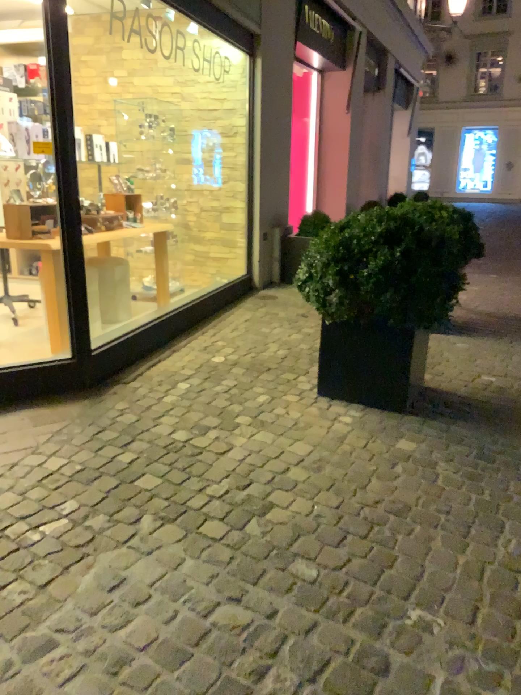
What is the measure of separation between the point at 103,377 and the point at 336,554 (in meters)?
1.91

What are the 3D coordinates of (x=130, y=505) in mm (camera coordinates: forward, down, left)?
(2135, 608, 476)

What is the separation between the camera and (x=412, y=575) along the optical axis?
183 centimetres

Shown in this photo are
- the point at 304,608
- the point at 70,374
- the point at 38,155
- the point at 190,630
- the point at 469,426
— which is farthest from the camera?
the point at 38,155

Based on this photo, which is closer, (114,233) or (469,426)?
(469,426)

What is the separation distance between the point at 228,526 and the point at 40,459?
93 centimetres

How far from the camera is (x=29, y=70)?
4438mm

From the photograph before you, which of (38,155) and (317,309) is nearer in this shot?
(317,309)

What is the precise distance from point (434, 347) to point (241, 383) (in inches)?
61.8

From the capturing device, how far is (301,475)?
2389 mm

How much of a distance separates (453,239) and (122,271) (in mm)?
2716

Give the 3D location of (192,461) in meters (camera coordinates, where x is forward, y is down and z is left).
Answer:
(2.46, 0.52, 0.28)

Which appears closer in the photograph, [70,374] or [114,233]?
[70,374]

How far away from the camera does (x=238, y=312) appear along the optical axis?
4953 millimetres

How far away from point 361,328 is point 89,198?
281 cm

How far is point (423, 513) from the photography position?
2166 millimetres

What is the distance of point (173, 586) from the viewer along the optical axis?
5.69 feet

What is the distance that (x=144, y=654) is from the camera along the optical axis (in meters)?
1.49

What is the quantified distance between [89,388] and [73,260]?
2.33 feet

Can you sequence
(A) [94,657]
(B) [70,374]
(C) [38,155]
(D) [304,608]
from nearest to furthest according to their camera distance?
(A) [94,657]
(D) [304,608]
(B) [70,374]
(C) [38,155]

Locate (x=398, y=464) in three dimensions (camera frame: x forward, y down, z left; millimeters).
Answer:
(2510, 538, -604)

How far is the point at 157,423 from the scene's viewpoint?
2.81m

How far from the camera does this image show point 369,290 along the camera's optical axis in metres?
2.74
